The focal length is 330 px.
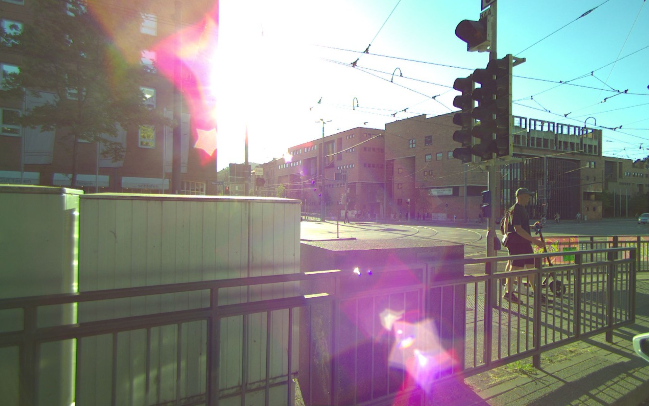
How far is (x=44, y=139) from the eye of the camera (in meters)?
18.4

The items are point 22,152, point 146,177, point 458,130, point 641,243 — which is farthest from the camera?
point 146,177

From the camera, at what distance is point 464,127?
5281 mm

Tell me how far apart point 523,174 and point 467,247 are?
60990mm

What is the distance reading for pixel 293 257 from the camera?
10509 mm

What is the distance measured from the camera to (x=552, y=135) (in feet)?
237

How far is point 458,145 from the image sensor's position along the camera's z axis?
5379 millimetres

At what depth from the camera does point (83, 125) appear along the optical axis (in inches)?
427

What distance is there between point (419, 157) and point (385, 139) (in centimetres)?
1059

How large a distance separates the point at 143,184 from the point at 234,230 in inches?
299

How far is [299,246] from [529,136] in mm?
75742

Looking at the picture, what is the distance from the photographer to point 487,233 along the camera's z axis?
5.16 metres

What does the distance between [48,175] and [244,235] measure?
566 inches

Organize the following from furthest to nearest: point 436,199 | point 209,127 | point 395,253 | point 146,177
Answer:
point 436,199, point 209,127, point 146,177, point 395,253

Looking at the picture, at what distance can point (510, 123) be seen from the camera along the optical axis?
15.1 ft

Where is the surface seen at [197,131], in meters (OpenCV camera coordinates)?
(-10.46, -5.74, 26.98)

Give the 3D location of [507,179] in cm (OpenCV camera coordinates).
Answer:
(3533, -484, 6524)

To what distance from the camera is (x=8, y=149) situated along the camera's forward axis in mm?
21385

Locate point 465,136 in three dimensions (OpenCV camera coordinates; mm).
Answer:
(2236, -1067, 5350)

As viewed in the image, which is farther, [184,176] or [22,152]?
[184,176]

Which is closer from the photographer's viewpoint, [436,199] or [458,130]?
[458,130]

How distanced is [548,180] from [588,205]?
739 inches
